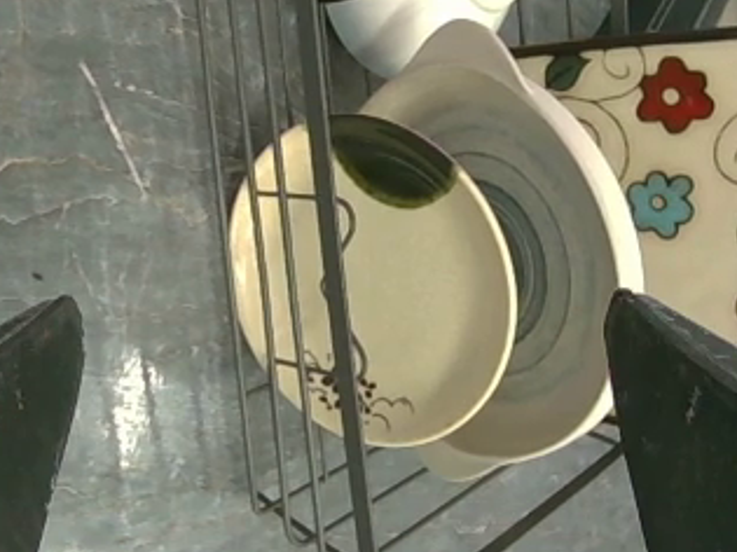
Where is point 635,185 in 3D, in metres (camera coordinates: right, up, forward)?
(0.142, 0.049, 0.490)

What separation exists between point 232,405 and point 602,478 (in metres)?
0.411

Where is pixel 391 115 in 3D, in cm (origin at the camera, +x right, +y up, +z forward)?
(1.1, 7.4, 42.0)

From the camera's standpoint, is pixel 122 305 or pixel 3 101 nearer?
pixel 3 101

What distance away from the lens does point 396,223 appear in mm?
393

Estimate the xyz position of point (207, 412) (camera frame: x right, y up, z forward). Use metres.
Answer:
(-0.078, -0.065, 0.450)

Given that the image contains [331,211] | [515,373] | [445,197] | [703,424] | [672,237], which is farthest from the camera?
[672,237]

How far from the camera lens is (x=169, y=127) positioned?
1.368 feet

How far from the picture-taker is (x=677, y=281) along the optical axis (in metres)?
0.492

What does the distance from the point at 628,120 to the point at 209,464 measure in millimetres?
277

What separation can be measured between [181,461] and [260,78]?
19.1 centimetres

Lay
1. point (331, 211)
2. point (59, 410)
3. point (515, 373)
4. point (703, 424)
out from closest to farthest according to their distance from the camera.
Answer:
point (703, 424), point (59, 410), point (331, 211), point (515, 373)

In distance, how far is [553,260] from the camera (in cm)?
37.9

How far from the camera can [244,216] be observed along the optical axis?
0.441 meters

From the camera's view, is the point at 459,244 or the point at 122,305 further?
the point at 122,305

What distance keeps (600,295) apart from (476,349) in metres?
0.056

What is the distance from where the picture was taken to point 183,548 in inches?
17.66

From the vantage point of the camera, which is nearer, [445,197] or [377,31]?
[445,197]

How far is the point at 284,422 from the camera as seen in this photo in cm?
48.9

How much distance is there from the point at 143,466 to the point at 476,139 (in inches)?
8.31

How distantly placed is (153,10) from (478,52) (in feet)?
0.483

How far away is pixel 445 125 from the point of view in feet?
1.336

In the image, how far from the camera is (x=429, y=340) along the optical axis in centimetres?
39.9
